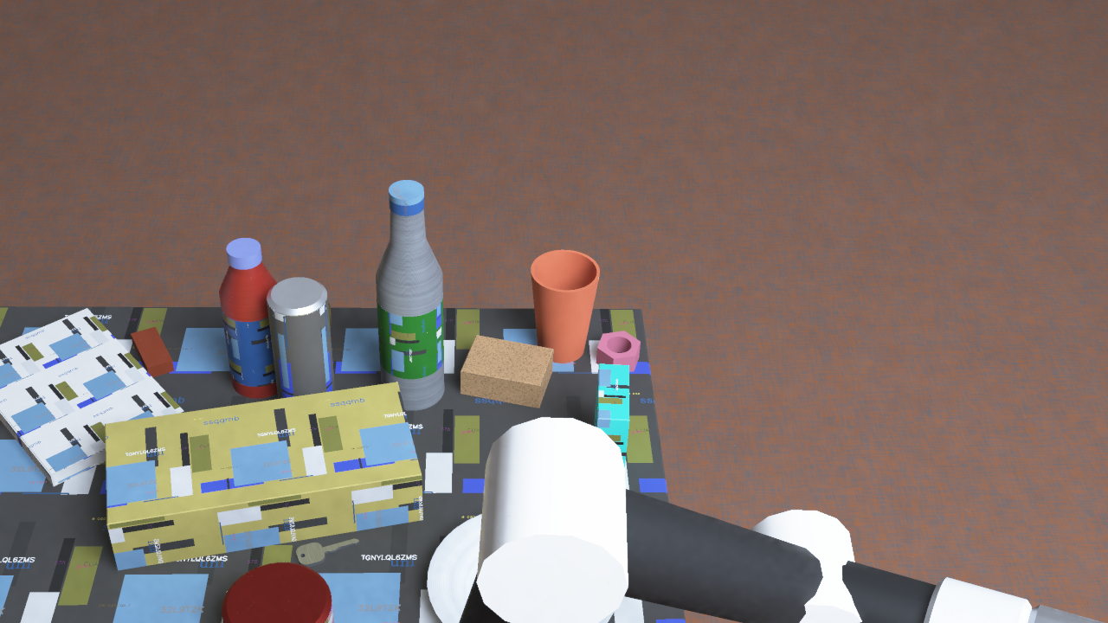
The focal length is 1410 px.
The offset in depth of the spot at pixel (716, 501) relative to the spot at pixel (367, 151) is -0.69 m.
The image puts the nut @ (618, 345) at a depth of 1.39 m.
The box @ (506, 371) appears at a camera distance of 1.33 m.
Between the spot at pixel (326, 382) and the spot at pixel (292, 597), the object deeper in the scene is the spot at pixel (326, 382).
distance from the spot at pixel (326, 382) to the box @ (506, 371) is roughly 0.17 m
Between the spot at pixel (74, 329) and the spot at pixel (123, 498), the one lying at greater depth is the spot at pixel (74, 329).
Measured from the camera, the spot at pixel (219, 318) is 1.42 m away.
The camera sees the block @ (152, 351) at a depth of 1.35 m.
